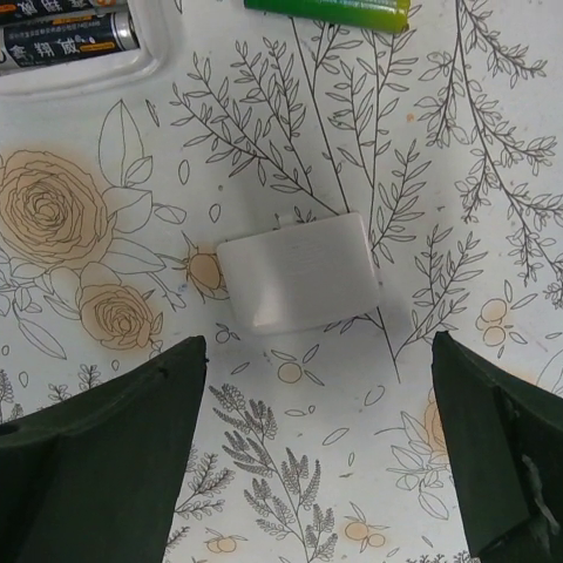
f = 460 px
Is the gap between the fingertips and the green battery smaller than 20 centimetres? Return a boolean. true
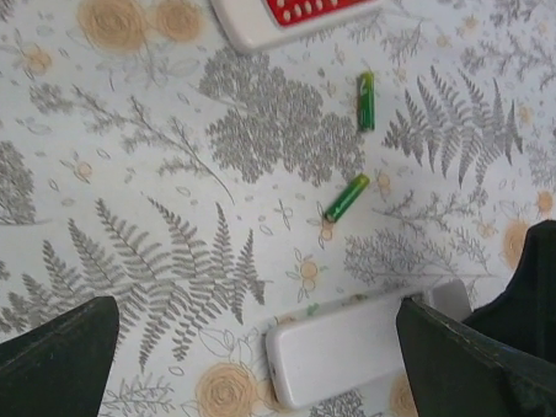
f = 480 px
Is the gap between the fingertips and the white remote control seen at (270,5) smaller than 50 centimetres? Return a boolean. true
